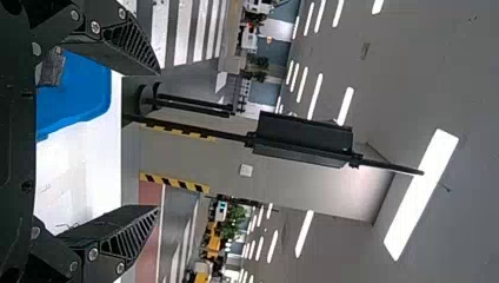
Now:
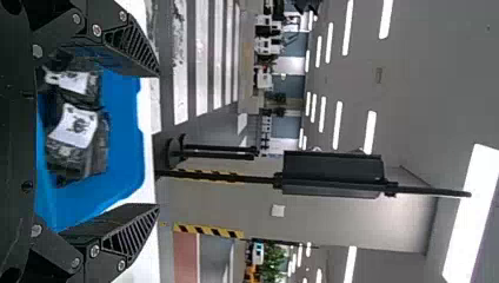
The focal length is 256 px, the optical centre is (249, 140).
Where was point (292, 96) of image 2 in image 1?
[275, 62]
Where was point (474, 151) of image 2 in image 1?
[435, 134]
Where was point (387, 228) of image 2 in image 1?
[345, 197]
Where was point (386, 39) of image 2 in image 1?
[378, 15]
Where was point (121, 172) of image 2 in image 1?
[83, 93]
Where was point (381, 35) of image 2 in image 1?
[374, 11]
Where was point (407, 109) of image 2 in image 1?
[384, 89]
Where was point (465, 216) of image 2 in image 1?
[414, 192]
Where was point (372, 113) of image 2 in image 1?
[350, 90]
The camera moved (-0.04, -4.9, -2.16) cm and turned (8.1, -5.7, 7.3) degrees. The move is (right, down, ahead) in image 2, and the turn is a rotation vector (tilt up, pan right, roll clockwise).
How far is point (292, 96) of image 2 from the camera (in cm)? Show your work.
Match in image 1: (275, 62)
Lens distortion: small
Without the rotation = (275, 62) rotated by (-8.1, 5.7, -7.3) degrees = (292, 95)
Disparity in y = 95 - 96 = -1 px, too small to triangulate
Depth ~ 1146.1 cm
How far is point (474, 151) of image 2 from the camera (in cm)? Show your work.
Match in image 1: (435, 134)
Lens distortion: small
Without the rotation = (435, 134) rotated by (-8.1, 5.7, -7.3) degrees = (477, 144)
Disparity in y = 144 - 151 = -7 px, too small to triangulate
Depth ~ 202.1 cm
